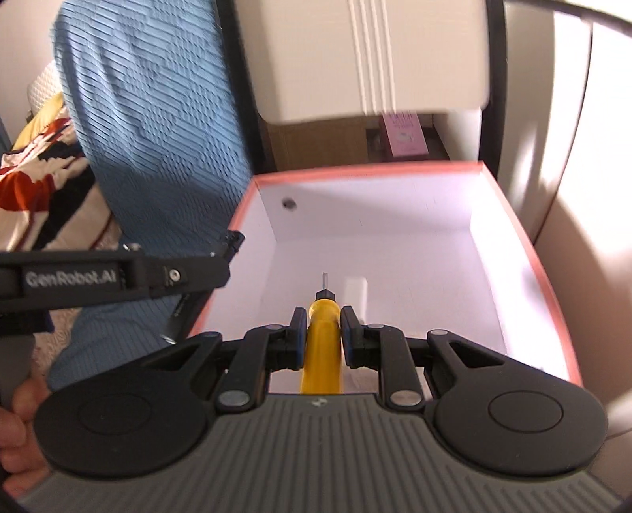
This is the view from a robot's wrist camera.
[request] At what distance from the camera does the yellow-handled screwdriver near (322, 339) appear?
[reply] I'd estimate 4.4 inches.
[request] I want to know how far the spot at pixel (281, 280) is from the camera.
[reply] 15.1 inches.
[request] How far is the yellow-handled screwdriver near (322, 339) from the spot at pixel (298, 231)?
[reply] It's about 12.5 inches.
[request] please estimate depth for the spot at pixel (224, 158)
[reply] I'd estimate 15.5 inches.
[request] Assess if the spot at pixel (298, 231) is at a larger distance from the camera than the spot at pixel (290, 95).
[reply] Yes
[request] Along the viewing direction, how far away is the spot at pixel (109, 87)?
[reply] That's 12.5 inches.
